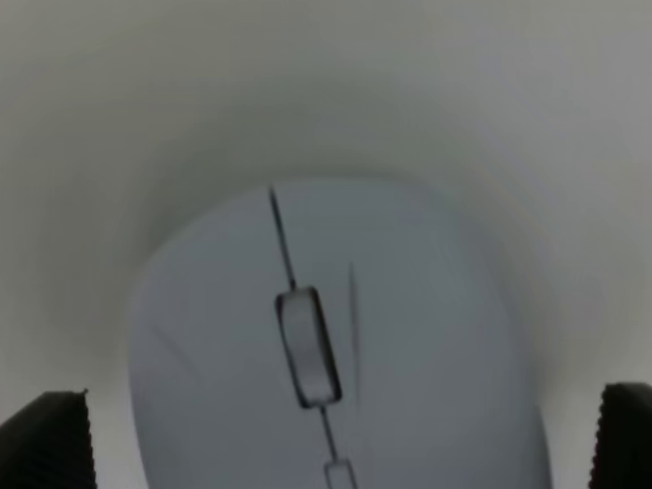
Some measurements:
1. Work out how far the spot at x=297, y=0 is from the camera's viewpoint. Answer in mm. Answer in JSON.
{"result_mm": 110}
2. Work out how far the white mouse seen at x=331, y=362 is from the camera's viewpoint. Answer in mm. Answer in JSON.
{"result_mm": 115}
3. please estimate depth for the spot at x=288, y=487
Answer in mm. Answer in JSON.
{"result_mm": 116}
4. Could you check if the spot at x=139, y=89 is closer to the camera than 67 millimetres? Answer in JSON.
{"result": false}
